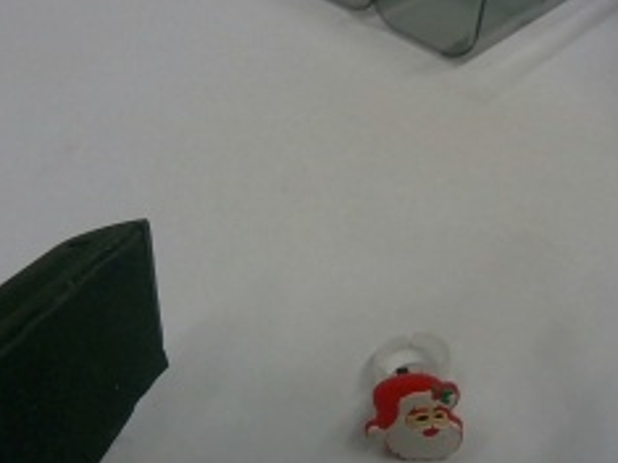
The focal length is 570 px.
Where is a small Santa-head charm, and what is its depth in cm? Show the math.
Position in the image: (416, 424)
Edge pixels: (378, 409), (460, 425)
Size in pixels = √((460 − 378)² + (425 − 409)²) = 84 px
True size ≈ 2.0 cm
Distance from the camera = focal length × true size ÷ size in pixels = 570 × 2.0 ÷ 84 = 13.6 cm
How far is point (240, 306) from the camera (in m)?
0.167
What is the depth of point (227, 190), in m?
0.199
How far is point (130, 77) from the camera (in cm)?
24.1
